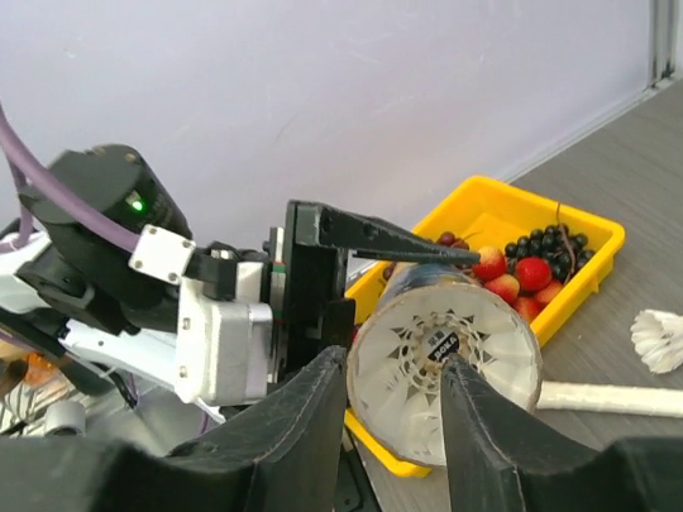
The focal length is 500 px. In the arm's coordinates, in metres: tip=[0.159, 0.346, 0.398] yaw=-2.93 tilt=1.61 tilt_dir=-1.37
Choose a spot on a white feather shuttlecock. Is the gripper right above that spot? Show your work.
White feather shuttlecock: pixel (664, 335)
Going straight down, the gripper lands at: (430, 421)
Gap right in the picture ≈ 0.152 m
Gap up in the picture ≈ 0.211 m
Picture right, in the arm's axes = (cos(yaw), sin(yaw)) = (cos(-2.93), sin(-2.93)) = (-0.978, -0.210)
Picture up, in the arm's axes = (-sin(yaw), cos(yaw)) = (0.210, -0.978)
Move = gap right × picture right + gap up × picture up = 0.152 × (-0.978, -0.210) + 0.211 × (0.210, -0.978) = (-0.104, -0.238) m
New position = tip + move = (0.159, 0.346) + (-0.104, -0.238) = (0.055, 0.108) m
Distance to move = √((-0.104)² + (-0.238)²) = 0.260 m
Lined up (within 0.02 m)? 0.260 ≥ 0.02, so no
